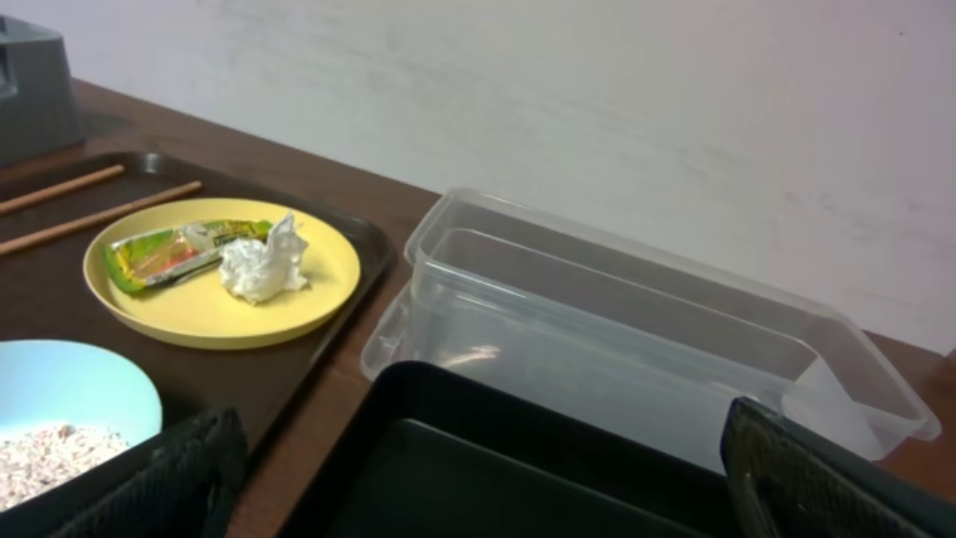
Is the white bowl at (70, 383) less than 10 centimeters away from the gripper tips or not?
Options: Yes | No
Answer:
No
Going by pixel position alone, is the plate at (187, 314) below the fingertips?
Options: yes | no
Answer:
no
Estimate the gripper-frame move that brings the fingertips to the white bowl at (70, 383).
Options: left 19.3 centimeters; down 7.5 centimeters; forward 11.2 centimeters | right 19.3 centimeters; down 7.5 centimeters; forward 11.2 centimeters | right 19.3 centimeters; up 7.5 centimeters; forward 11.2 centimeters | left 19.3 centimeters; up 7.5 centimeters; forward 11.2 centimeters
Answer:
left 19.3 centimeters; down 7.5 centimeters; forward 11.2 centimeters
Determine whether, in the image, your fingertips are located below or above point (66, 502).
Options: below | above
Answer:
above
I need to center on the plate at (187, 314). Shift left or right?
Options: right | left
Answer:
left
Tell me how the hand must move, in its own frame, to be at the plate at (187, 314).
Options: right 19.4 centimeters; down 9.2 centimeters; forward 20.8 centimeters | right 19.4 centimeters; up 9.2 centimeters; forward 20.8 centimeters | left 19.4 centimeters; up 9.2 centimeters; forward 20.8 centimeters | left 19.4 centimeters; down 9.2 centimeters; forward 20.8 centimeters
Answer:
left 19.4 centimeters; down 9.2 centimeters; forward 20.8 centimeters
